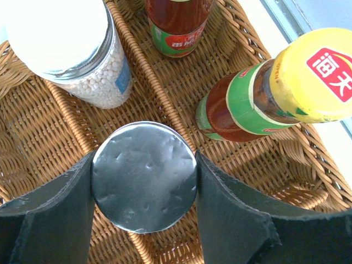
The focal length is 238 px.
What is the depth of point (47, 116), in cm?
27.9
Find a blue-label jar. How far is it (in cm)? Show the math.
Location: (144, 181)
Endpoints: (144, 121), (144, 233)
Size in the image = 233 - 121 = 112 px
Physical size ≈ 5.9 cm
Depth = focal length · physical size / size in the image = 238 · 5.9 / 112 = 12.5 cm
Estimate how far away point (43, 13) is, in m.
0.129
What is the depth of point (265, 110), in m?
0.108
